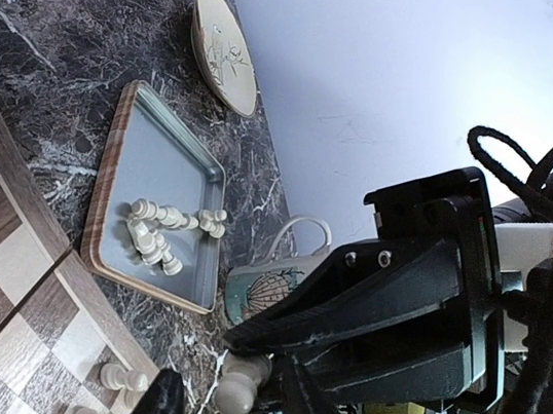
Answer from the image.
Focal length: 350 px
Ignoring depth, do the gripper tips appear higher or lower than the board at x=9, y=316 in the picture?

Lower

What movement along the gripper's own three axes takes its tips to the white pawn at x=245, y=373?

Right: 3 millimeters, up: 3 millimeters, forward: 1 millimeter

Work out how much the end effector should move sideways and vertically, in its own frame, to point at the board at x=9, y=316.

Left: 103 millimeters, down: 21 millimeters

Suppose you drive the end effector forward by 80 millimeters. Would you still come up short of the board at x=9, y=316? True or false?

False

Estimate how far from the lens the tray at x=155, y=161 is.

~315 millimeters

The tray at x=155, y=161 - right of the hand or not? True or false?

False

